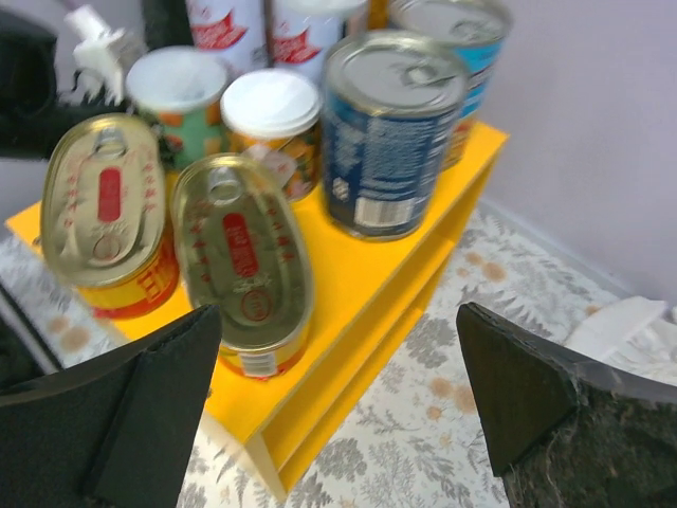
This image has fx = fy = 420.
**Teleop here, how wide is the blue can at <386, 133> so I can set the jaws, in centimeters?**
roughly 7.7 centimeters

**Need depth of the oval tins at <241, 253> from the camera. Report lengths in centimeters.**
roughly 23.8 centimeters

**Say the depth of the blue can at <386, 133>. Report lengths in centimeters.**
roughly 22.6 centimeters

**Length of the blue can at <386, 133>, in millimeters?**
roughly 134 millimeters

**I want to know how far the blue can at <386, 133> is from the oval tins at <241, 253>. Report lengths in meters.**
roughly 0.105 meters

